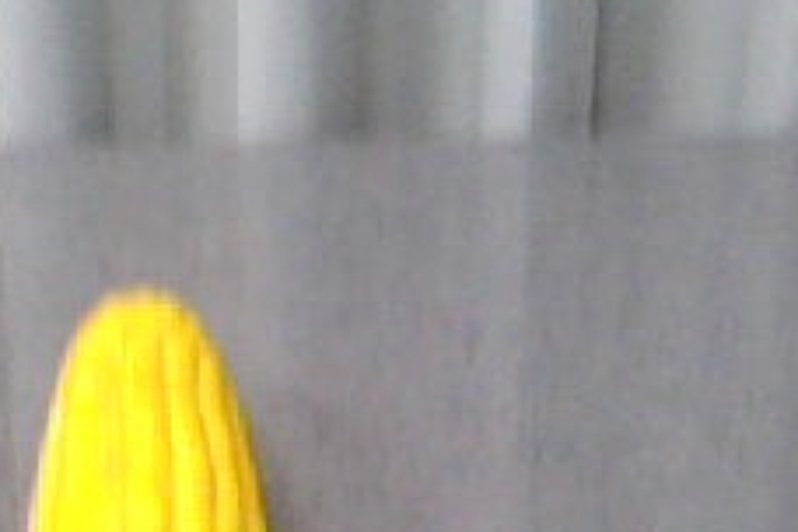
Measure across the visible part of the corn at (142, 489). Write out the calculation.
Physical size ≈ 5.0 cm
Endpoints: (34, 504), (259, 473)
Size in pixels = sqrt((259 - 34)^2 + (504 - 473)^2) = 227 px
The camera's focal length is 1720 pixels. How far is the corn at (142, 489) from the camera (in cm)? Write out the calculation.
Depth = focal length * physical size / size in pixels = 1720 * 5.0 / 227 = 37.9 cm
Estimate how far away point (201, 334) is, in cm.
44.3
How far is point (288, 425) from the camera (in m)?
0.484
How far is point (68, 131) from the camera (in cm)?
77.4
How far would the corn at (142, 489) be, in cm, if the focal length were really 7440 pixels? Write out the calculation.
Depth = focal length * physical size / size in pixels = 7440 * 5.0 / 227 = 163.9 cm
